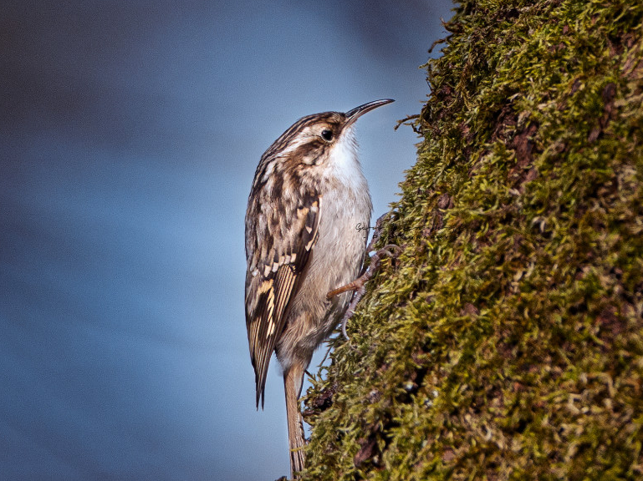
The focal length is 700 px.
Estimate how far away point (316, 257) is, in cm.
19.9
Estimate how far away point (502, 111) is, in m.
0.11
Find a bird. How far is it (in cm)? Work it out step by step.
Location: (304, 247)
Endpoints: (293, 478), (324, 113)
Apparent span = sqrt((324 - 293)^2 + (478 - 113)^2) = 366 px
True span ≈ 10.6 cm
Depth = focal length * true span / apparent span = 700 * 10.6 / 366 = 20.3 cm
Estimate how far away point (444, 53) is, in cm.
12.9
